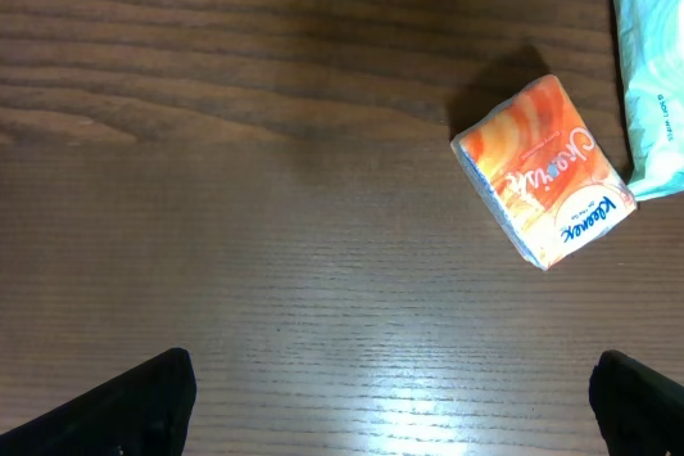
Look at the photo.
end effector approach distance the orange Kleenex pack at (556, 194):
98 millimeters
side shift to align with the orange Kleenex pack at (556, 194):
72 millimeters right
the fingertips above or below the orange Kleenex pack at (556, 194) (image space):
below
